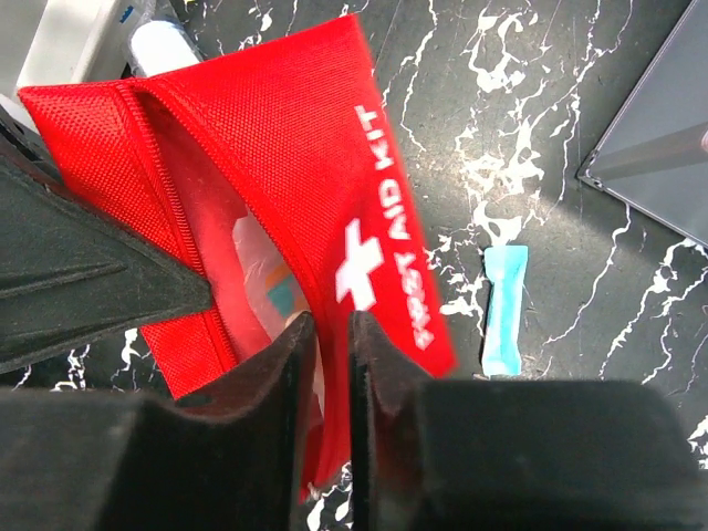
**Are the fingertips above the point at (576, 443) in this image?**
yes

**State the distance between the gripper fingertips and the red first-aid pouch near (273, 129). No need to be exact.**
7 centimeters

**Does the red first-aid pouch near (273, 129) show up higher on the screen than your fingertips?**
yes

